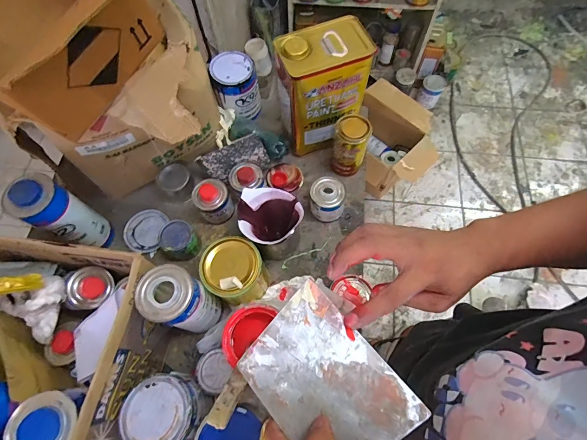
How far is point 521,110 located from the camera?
182.8cm

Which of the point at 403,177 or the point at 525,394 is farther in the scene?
the point at 403,177

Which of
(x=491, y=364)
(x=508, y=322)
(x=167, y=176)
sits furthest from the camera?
(x=167, y=176)

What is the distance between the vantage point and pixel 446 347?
38.5 centimetres

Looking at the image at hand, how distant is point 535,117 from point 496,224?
193.0 cm

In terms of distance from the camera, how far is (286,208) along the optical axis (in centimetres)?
64.5

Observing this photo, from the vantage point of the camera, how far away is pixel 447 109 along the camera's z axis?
72.30 inches

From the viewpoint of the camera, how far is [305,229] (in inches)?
28.92

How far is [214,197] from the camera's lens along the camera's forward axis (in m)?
0.685

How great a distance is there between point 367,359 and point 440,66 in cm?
190.9

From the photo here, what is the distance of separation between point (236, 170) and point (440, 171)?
1.279 m

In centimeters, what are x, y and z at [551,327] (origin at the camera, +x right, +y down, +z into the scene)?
(20.0, 8.4, 25.8)

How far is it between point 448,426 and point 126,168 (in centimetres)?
73.3

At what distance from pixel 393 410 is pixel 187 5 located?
3.955 feet

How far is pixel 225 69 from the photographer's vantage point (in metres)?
0.741

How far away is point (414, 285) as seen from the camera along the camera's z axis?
0.944 ft

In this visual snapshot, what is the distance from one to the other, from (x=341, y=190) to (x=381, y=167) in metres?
0.688

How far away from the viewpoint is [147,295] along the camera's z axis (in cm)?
48.7

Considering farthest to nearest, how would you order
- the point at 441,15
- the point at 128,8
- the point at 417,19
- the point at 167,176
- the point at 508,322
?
the point at 441,15 > the point at 417,19 > the point at 167,176 > the point at 128,8 > the point at 508,322

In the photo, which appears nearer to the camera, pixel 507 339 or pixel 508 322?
pixel 507 339

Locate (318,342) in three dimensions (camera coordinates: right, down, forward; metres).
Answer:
(0.022, 0.106, 0.288)

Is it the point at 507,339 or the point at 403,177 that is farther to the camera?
the point at 403,177

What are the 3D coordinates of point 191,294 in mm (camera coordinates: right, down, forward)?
(-153, 113, 500)
